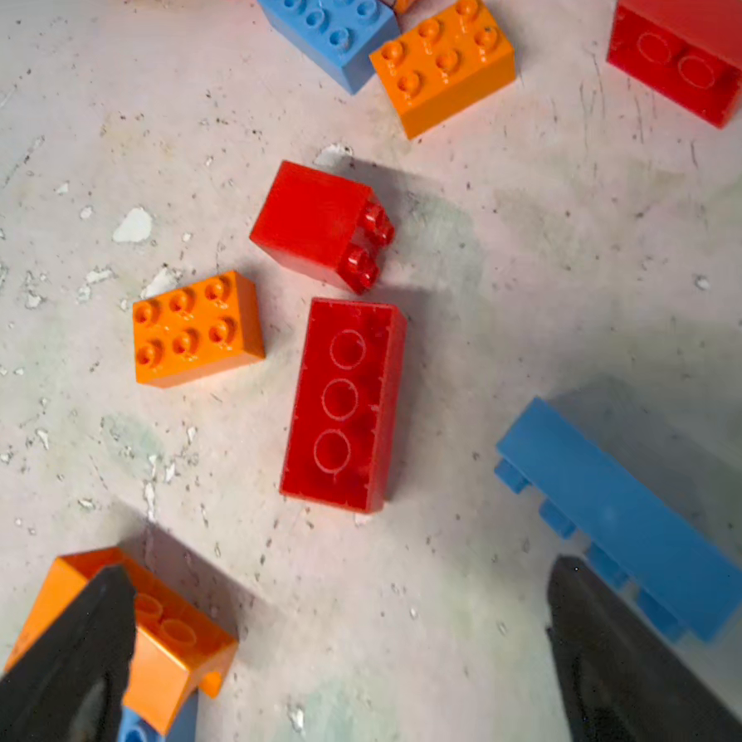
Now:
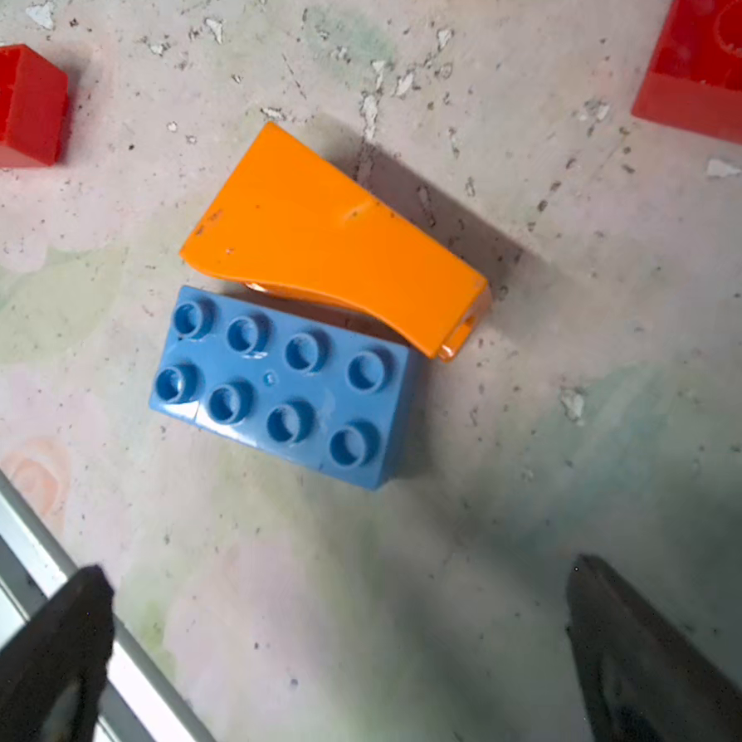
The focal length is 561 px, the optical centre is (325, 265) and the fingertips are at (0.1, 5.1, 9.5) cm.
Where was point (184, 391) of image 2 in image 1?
out of view
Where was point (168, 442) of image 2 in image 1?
out of view
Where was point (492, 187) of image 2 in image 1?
[231, 548]
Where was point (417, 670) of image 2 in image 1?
out of view
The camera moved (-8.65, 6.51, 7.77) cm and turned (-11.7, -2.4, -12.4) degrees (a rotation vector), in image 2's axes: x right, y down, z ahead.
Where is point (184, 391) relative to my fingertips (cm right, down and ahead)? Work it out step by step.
Same point in image 1: out of view, so can't triangulate
Depth by eye ≈ 14.1 cm
Right of the camera ≈ -3.6 cm
Down from the camera ≈ 3.0 cm
From the fingertips = (right, down, depth) - fingertips = (-3.6, 3.0, 14.1) - (0.1, 5.1, 9.5) = (-3.7, -2.1, 4.6) cm
Between the fingers? no
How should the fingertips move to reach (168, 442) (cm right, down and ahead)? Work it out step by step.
Same point in image 1: out of view, so can't triangulate
Depth by eye ≈ 16.6 cm
Right of the camera ≈ -4.7 cm
Down from the camera ≈ 4.9 cm
From the fingertips = (right, down, depth) - fingertips = (-4.7, 4.9, 16.6) - (0.1, 5.1, 9.5) = (-4.8, -0.2, 7.1) cm
Between the fingers? no
